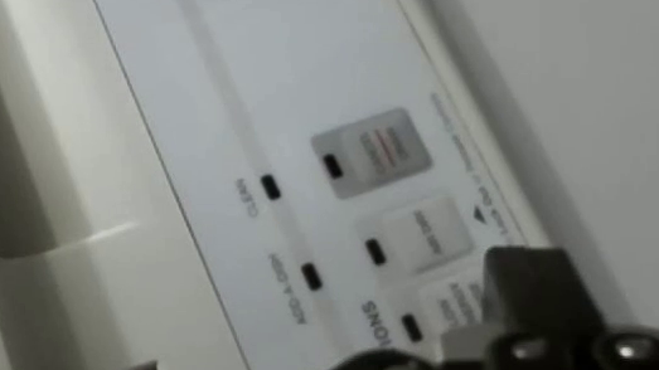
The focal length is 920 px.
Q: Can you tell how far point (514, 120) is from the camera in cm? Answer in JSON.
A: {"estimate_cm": 23.5}
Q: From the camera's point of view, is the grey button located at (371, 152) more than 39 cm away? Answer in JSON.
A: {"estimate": false}
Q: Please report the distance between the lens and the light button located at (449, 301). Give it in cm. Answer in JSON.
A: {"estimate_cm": 19.8}
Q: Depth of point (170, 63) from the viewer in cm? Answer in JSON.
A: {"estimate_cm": 21.1}
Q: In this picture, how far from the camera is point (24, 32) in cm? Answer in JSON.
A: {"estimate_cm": 21.0}
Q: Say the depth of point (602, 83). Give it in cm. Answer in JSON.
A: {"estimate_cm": 25.3}
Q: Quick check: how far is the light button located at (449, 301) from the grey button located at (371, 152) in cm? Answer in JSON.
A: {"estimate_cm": 3.8}
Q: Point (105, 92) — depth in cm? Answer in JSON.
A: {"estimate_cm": 20.5}
